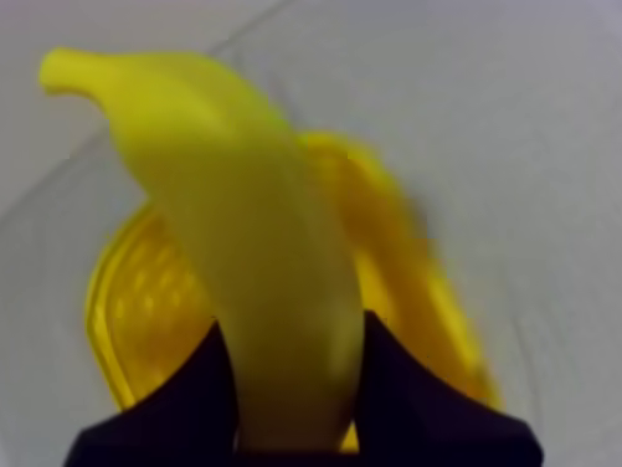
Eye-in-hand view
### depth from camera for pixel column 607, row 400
10 in

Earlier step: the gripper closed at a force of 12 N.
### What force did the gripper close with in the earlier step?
The gripper closed with a force of 12 N.

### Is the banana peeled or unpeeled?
The banana is unpeeled.

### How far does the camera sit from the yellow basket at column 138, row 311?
11 in

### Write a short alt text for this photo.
A gripper holds a yellow banana above a yellow basket on a pale surface.

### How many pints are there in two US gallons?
There are 16 US pints in two US gallons.

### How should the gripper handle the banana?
It should hold it gently but firmly around the body, and lower it slowly before letting go.

